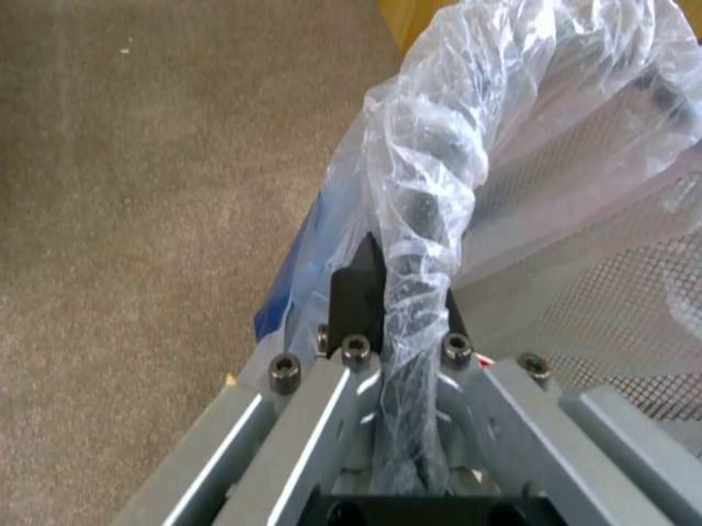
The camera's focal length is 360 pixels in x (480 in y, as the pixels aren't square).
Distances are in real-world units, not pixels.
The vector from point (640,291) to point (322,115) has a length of 0.505 m.
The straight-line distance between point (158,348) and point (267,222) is 0.183 m.
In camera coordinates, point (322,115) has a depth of 0.606 m.
